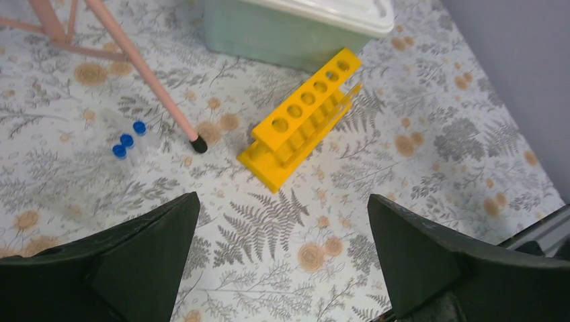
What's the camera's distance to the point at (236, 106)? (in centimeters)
Roughly 46.4 cm.
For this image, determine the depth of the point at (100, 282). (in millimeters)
Roughly 71 mm.
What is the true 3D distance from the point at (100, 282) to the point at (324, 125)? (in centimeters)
Roughly 40.9 cm.
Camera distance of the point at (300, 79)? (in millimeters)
Roughly 528 mm.
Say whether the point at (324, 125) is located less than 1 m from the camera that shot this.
Yes.
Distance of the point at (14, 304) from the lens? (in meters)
Roughly 0.053 m.
